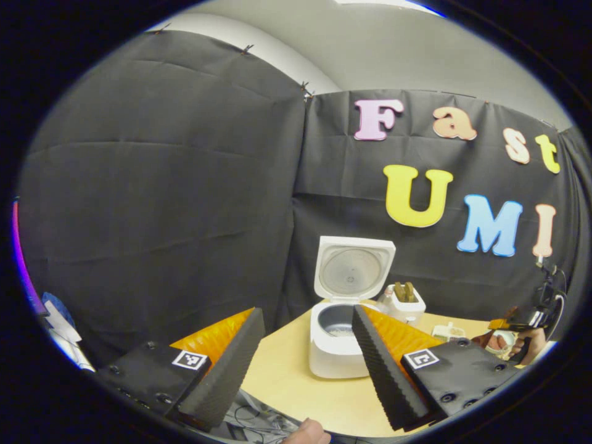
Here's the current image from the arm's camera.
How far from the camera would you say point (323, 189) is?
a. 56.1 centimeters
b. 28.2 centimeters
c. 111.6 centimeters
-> c.
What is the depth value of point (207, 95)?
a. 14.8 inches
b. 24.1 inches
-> b.
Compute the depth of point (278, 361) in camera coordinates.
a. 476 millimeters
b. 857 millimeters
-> a.
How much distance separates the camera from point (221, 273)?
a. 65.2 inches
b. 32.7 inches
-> b.
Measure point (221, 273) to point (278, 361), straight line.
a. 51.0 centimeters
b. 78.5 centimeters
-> a.
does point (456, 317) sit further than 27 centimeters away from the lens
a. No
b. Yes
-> b.
